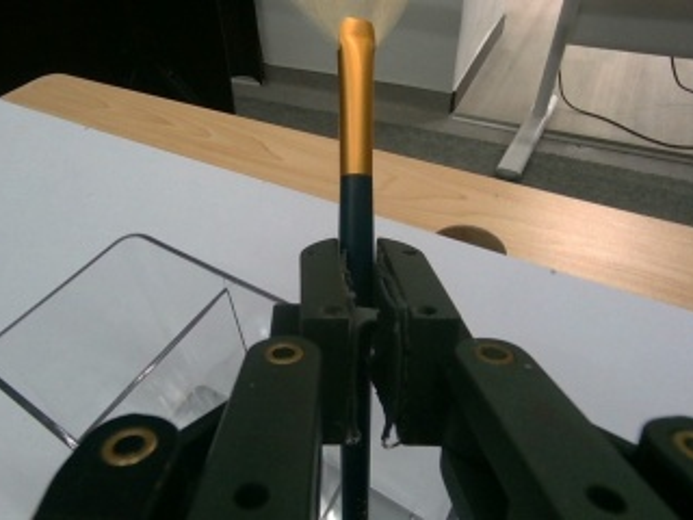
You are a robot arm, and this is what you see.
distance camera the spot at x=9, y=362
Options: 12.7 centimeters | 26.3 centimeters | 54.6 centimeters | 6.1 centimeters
12.7 centimeters
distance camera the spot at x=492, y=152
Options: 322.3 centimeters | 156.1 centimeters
156.1 centimeters
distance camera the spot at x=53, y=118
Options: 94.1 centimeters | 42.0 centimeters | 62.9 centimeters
42.0 centimeters
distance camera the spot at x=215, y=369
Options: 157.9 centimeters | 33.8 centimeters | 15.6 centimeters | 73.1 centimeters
15.6 centimeters
